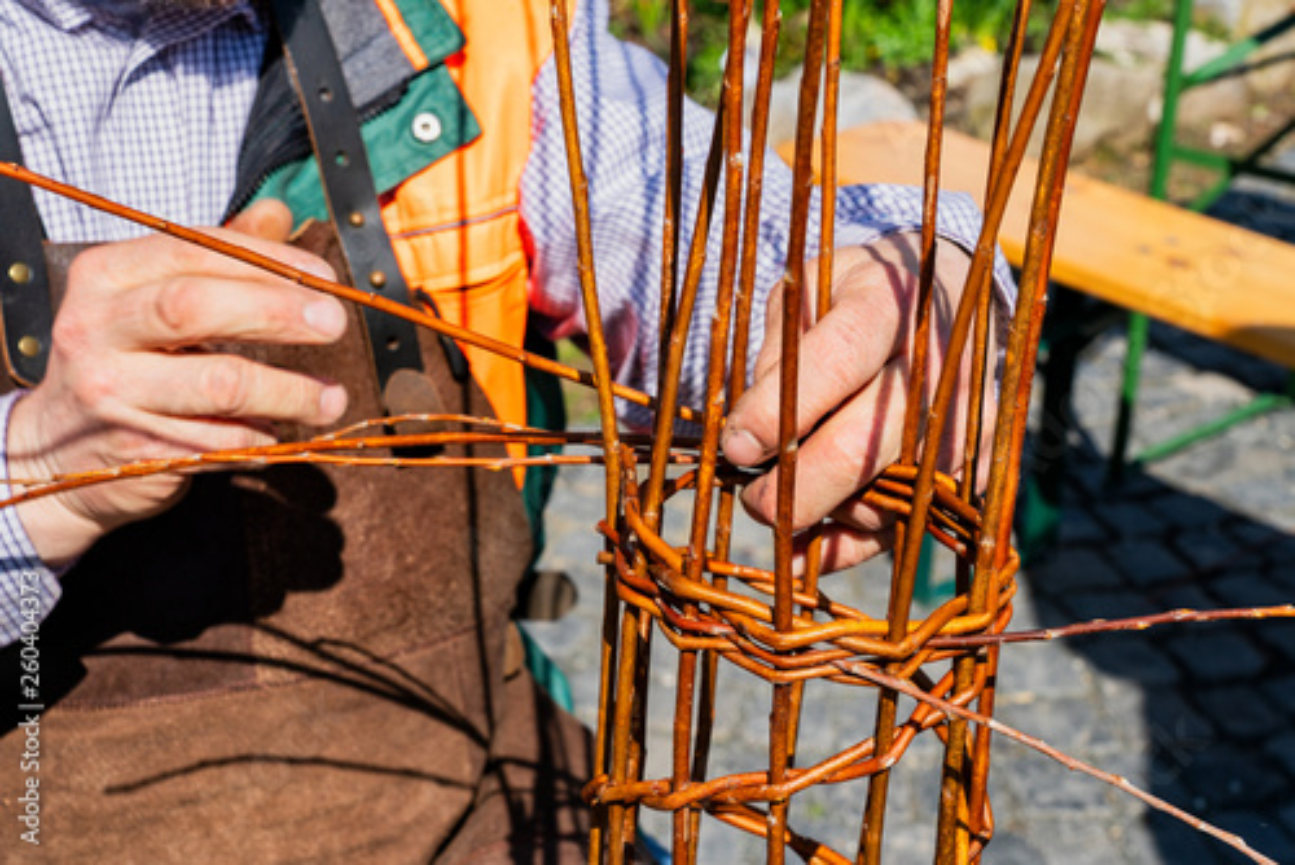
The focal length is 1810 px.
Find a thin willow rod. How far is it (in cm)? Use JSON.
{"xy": [742, 343], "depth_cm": 63.4}
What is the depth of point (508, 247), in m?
0.938
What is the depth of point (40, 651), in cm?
87.6
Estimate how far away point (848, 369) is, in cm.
68.3
